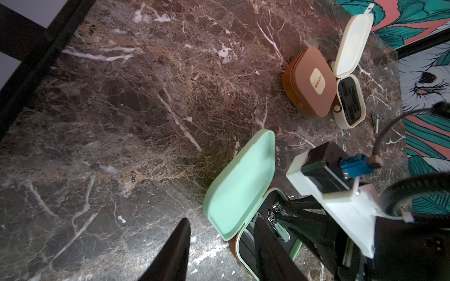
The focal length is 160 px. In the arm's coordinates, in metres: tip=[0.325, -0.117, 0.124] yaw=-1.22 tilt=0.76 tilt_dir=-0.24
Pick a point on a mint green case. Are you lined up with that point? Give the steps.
Mint green case: pixel (232, 219)
Where the gripper would land if it went straight down: (178, 193)
Gap right in the picture ≈ 0.058 m
Gap up in the picture ≈ -0.028 m
Picture right, in the arm's axes = (cos(yaw), sin(yaw)) = (cos(-1.22), sin(-1.22)) = (0.344, -0.939)
Picture up, in the arm's axes = (-sin(yaw), cos(yaw)) = (0.939, 0.344)
Move = gap right · picture right + gap up · picture up = 0.058 · (0.344, -0.939) + (-0.028) · (0.939, 0.344) = (-0.006, -0.064) m
Target = tip + move = (0.325, -0.117) + (-0.006, -0.064) = (0.319, -0.181) m
Length of the move = √((-0.006)² + (-0.064)²) = 0.064 m
Lined up (within 0.02 m)? 0.064 ≥ 0.02, so no
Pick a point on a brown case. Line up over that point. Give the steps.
Brown case: pixel (313, 103)
Where the gripper would land if it went straight down: (178, 193)
Gap right in the picture ≈ 0.225 m
Gap up in the picture ≈ 0.129 m
Picture right, in the arm's axes = (cos(yaw), sin(yaw)) = (cos(-1.22), sin(-1.22)) = (0.344, -0.939)
Picture up, in the arm's axes = (-sin(yaw), cos(yaw)) = (0.939, 0.344)
Move = gap right · picture right + gap up · picture up = 0.225 · (0.344, -0.939) + 0.129 · (0.939, 0.344) = (0.199, -0.167) m
Target = tip + move = (0.325, -0.117) + (0.199, -0.167) = (0.524, -0.284) m
Length of the move = √(0.199² + (-0.167)²) = 0.260 m
Lined up before the move (within 0.02 m)? 0.260 ≥ 0.02, so no
